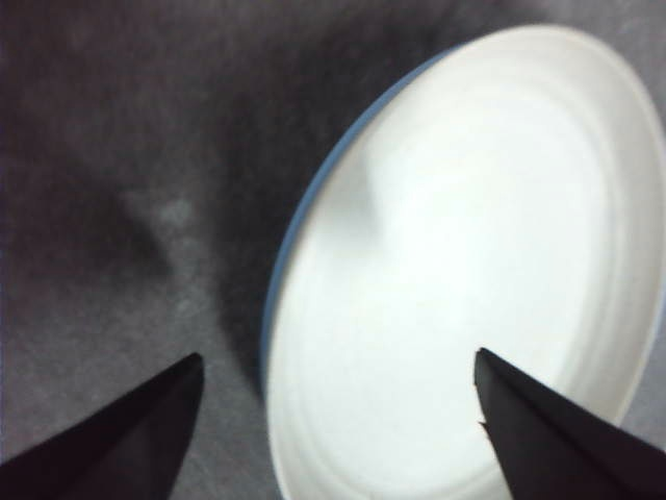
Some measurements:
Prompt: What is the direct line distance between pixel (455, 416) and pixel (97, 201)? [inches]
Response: That's roughly 6.4 in.

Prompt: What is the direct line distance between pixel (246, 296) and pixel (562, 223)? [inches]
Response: That's roughly 5.5 in.

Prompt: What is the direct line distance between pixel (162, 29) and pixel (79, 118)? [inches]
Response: That's roughly 1.3 in.

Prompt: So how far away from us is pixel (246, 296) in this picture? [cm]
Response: I'd estimate 16.1 cm.

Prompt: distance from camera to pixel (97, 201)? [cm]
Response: Looks like 13.5 cm.

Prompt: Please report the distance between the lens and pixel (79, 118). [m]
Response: The depth is 0.129 m.

